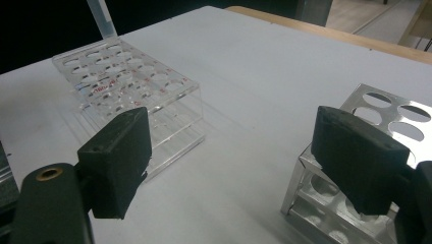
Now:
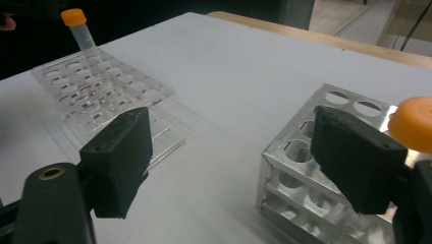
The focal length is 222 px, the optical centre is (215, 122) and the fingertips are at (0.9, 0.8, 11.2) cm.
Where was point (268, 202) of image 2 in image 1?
[296, 209]
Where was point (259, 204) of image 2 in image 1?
[285, 210]
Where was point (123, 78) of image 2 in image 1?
[145, 70]
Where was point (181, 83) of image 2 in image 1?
[202, 78]
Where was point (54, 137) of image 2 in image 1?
[71, 128]
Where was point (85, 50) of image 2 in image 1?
[106, 39]
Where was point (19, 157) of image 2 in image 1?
[36, 146]
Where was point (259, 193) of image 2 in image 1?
[287, 199]
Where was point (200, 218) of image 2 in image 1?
[221, 220]
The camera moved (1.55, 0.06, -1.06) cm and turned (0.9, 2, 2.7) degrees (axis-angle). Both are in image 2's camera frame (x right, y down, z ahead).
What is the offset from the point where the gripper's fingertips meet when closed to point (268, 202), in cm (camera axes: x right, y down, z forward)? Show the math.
Same point in image 1: (296, 209)
Lens distortion: small
With the camera's turn undone = (296, 209) rotated by (-0.9, -2, -2.7) degrees = (292, 208)
Disparity in x = 292 - 268 = 24 px
Pixels from centre = 292 - 215 = 77 px
Depth = (focal length * move right - pixels from centre * move ahead) / disparity = (222 * 1.55 - 77 * (-1.06)) / 24 = (344.1 - (-81.62)) / 24 = 425.72 / 24 = 17.7 cm
Right of the camera = (x - centre x) * depth / focal length = (268 - 215) * 17.7 / 222 = 4.2 cm
Down from the camera = (y - centre y) * depth / focal length = (202 - 122) * 17.7 / 222 = 6.4 cm
From the fingertips = (right, down, depth) - fingertips = (4.2, 6.4, 17.7) - (0.9, 0.8, 11.2) = (3.3, 5.6, 6.5) cm
Between the fingers? no
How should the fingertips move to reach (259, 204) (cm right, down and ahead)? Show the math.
Same point in image 1: (285, 210)
Lens distortion: small
With the camera's turn undone = (285, 210) rotated by (-0.9, -2, -2.7) degrees = (281, 210)
Disparity in x = 281 - 259 = 22 px
Pixels from centre = 281 - 215 = 66 px
Depth = (focal length * move right - pixels from centre * move ahead) / disparity = (222 * 1.55 - 66 * (-1.06)) / 22 = (344.1 - (-69.96)) / 22 = 414.06 / 22 = 18.8 cm
Right of the camera = (x - centre x) * depth / focal length = (259 - 215) * 18.8 / 222 = 3.7 cm
Down from the camera = (y - centre y) * depth / focal length = (204 - 122) * 18.8 / 222 = 6.9 cm
From the fingertips = (right, down, depth) - fingertips = (3.7, 6.9, 18.8) - (0.9, 0.8, 11.2) = (2.8, 6.1, 7.6) cm
Between the fingers? no
